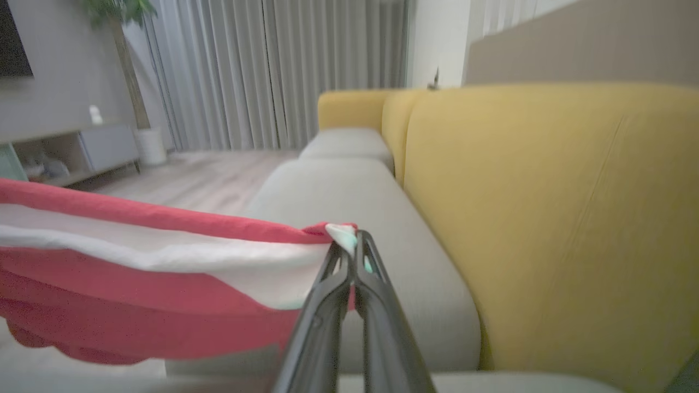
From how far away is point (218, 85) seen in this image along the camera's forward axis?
316.9 cm

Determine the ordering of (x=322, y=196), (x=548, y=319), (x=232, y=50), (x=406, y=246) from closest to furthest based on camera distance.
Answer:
(x=548, y=319) < (x=406, y=246) < (x=322, y=196) < (x=232, y=50)

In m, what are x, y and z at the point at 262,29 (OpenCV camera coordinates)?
(-0.963, -2.100, 2.927)

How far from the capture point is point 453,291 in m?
0.488

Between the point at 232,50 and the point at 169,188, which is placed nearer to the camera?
the point at 169,188

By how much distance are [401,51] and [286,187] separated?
2834 mm

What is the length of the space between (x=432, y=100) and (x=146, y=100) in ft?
11.032

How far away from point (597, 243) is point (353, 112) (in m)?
2.391

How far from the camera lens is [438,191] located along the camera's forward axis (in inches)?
31.18

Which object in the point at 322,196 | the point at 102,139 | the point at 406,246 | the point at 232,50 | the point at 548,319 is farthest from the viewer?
the point at 232,50

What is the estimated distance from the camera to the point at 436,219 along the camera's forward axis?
79.9cm

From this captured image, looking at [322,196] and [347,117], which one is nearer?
[322,196]

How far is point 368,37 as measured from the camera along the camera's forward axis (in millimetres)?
2947

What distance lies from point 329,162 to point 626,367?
3.720 ft

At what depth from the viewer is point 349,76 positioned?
3109 millimetres

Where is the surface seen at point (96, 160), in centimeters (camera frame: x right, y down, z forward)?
(-200.4, -46.2, 205.8)

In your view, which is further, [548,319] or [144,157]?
[144,157]

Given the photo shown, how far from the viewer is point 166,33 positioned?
2.948 meters

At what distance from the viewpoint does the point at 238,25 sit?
2915mm

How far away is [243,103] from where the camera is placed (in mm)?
3253

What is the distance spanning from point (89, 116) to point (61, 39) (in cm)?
61.8

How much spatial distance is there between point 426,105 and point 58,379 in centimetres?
118.8

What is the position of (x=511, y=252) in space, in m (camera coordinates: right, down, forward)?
(0.253, 0.053, 0.417)
